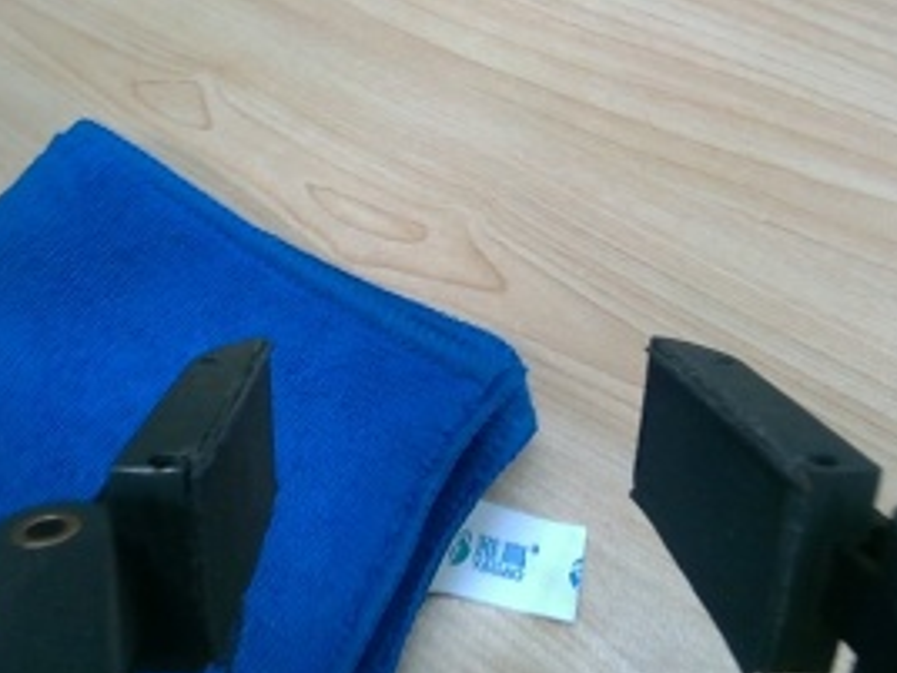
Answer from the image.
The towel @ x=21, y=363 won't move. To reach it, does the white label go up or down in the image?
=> Up.
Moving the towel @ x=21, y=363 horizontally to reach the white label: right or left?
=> Right.
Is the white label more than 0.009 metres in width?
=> Yes.
